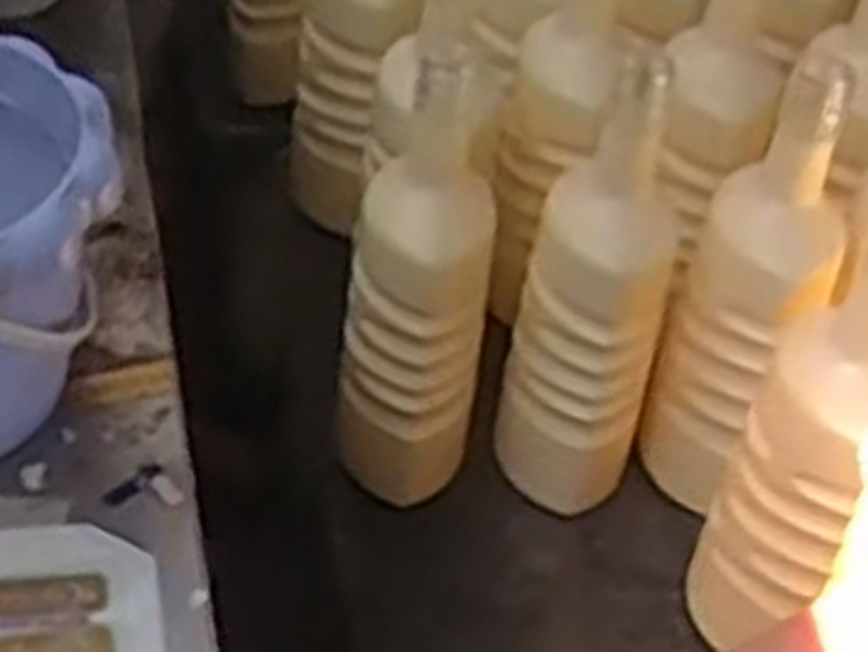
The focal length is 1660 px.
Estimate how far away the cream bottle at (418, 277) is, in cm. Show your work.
Opposite edges: (447, 49), (392, 505)
Actual size: about 24.2 cm
Size in the image = sqrt((447 - 392)^2 + (505 - 49)^2) = 459 px
Depth = focal length * actual size / size in the image = 1660 * 24.2 / 459 = 87.5 cm
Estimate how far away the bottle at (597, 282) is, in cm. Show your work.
Opposite edges: (647, 51), (550, 513)
Actual size: about 24.8 cm
Size in the image = sqrt((647 - 550)^2 + (513 - 51)^2) = 472 px
Depth = focal length * actual size / size in the image = 1660 * 24.8 / 472 = 87.2 cm
